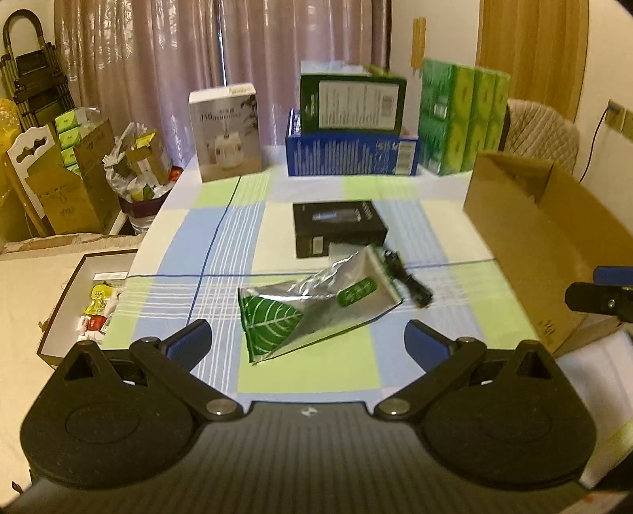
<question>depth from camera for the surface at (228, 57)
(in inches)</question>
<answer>47.6 in.</answer>
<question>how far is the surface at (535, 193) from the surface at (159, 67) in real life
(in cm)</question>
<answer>approx 168.2 cm</answer>
